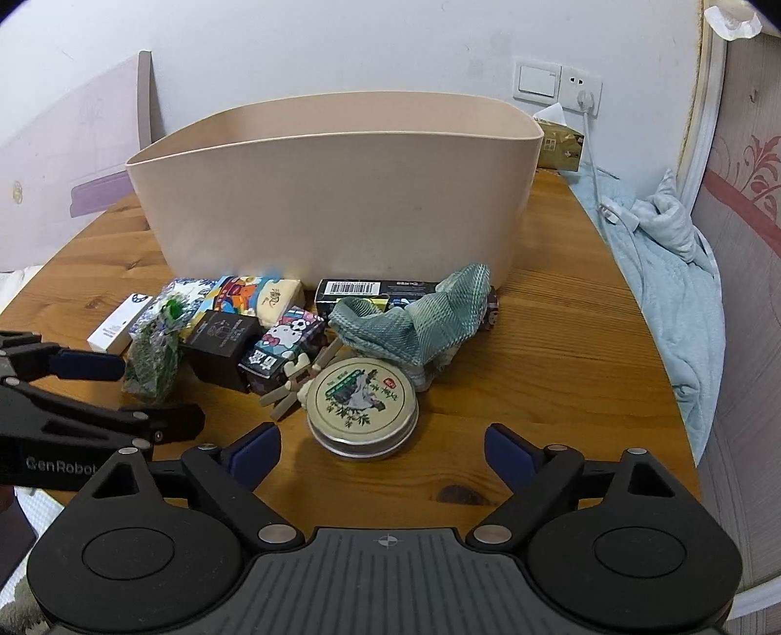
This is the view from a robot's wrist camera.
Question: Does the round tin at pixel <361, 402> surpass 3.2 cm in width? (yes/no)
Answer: yes

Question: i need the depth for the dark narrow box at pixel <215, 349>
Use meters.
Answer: 0.182 m

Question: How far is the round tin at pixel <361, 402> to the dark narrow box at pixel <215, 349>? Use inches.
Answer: 3.4 in

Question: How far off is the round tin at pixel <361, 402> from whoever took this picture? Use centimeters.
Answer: 17.0 cm

